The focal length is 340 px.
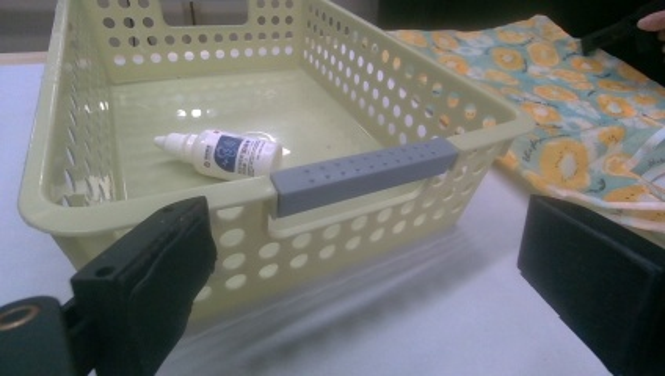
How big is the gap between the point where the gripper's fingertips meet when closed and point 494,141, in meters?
0.083

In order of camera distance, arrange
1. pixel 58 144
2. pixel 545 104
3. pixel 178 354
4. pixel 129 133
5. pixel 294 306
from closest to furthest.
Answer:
pixel 58 144, pixel 178 354, pixel 294 306, pixel 129 133, pixel 545 104

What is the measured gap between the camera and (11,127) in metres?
0.254

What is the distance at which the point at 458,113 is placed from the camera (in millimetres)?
214

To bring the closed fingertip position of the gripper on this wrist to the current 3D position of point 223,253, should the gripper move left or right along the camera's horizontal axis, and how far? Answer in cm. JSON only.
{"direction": "left", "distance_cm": 5.2}

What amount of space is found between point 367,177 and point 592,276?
0.072 metres

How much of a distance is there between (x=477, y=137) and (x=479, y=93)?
5.8 cm

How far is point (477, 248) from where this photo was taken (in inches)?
8.53

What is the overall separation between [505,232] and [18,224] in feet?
0.985

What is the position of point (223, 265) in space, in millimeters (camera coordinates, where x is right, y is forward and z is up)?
(-44, 138, -32)

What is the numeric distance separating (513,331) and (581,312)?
0.394 feet

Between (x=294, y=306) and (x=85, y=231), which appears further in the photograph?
(x=294, y=306)

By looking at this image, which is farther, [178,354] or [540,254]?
[178,354]

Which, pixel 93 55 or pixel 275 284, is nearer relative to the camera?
pixel 275 284

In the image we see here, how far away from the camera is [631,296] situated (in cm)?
6.2

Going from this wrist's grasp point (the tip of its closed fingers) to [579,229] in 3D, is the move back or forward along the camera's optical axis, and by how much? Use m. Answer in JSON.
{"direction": "back", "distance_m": 0.041}

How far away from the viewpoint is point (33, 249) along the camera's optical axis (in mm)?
183

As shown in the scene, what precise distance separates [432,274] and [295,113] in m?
0.191

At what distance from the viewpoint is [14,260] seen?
17.8cm

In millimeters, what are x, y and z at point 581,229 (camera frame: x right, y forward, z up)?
(53, 72, -9)

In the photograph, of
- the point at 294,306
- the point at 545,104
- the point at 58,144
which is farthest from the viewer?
the point at 545,104

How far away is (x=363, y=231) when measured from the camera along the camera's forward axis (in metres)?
0.171

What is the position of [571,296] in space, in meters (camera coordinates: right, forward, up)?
(0.053, 0.076, -0.024)

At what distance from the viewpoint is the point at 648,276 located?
0.059 metres

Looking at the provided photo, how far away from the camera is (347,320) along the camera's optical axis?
0.171 m

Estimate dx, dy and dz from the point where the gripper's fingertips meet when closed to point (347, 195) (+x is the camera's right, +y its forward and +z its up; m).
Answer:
(-0.004, 0.013, 0.005)

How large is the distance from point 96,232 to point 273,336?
97mm
